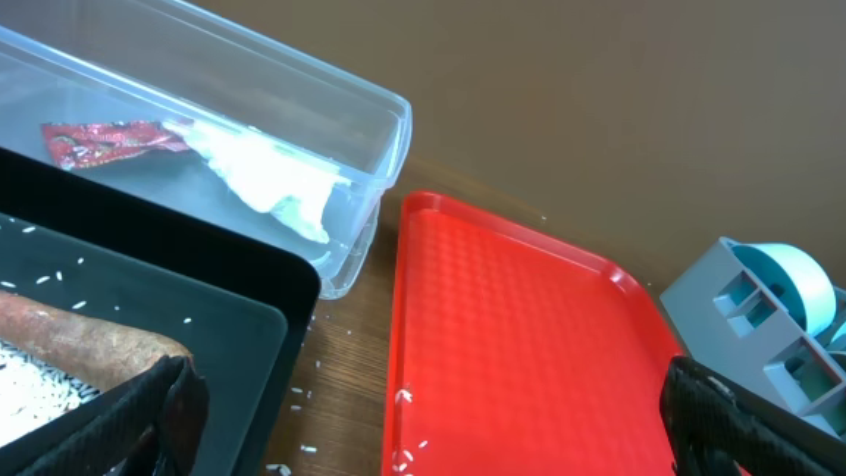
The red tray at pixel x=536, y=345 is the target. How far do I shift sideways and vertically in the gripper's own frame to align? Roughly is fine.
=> right 9 cm, then down 20 cm
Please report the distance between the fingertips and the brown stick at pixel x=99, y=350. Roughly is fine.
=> 20 cm
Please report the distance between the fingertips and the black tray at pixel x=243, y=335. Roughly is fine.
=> 23 cm
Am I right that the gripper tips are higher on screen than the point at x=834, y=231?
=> no
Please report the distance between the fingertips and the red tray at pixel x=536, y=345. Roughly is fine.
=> 32 cm
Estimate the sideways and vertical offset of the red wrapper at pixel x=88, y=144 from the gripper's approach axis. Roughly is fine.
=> left 25 cm, then down 3 cm
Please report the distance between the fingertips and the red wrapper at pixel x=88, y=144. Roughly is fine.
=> 36 cm
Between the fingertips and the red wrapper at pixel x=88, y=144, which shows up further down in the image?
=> the fingertips
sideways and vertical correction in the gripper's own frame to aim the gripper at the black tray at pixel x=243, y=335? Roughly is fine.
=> left 11 cm, then down 12 cm
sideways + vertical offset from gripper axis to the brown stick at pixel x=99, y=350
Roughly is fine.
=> left 15 cm, then down 8 cm
